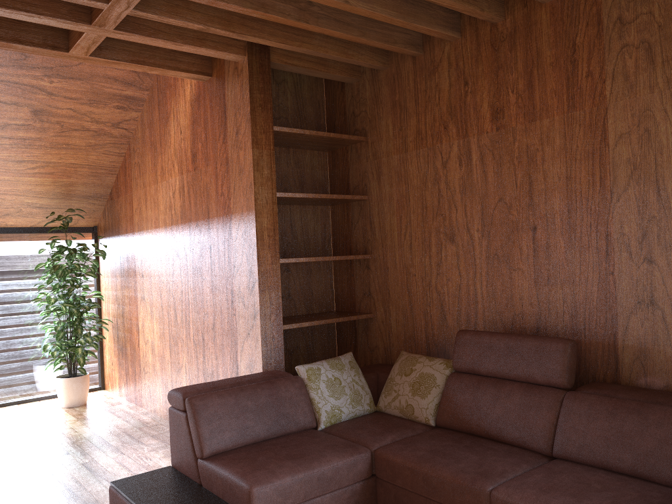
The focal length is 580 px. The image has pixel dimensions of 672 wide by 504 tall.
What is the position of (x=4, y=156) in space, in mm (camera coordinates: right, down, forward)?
(-2579, -747, 4397)

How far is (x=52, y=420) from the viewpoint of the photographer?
450 cm

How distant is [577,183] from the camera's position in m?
2.62

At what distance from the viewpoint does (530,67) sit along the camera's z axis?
2.79 metres

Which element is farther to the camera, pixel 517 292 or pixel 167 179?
pixel 167 179

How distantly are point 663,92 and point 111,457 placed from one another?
352cm

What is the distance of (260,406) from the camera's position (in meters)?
2.77

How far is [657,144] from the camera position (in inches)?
92.6

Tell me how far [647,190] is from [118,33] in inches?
99.1

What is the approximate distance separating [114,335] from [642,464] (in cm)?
447

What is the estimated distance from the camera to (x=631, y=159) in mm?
2434

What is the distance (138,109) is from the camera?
4489 mm

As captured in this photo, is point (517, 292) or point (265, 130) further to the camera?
point (265, 130)

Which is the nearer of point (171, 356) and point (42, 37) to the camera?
point (42, 37)

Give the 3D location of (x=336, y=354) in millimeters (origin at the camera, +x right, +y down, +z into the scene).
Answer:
(-64, 694, 4062)

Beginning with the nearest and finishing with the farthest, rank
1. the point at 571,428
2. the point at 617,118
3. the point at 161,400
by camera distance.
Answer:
the point at 571,428 → the point at 617,118 → the point at 161,400

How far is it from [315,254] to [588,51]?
6.91ft

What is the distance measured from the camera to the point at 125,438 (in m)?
3.92

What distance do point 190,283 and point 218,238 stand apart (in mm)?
520

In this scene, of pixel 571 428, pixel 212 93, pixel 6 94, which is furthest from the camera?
pixel 6 94

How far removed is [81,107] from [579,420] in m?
3.89

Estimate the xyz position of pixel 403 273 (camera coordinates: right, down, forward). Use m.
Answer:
(0.35, 0.11, 3.52)

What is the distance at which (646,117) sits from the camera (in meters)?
2.38
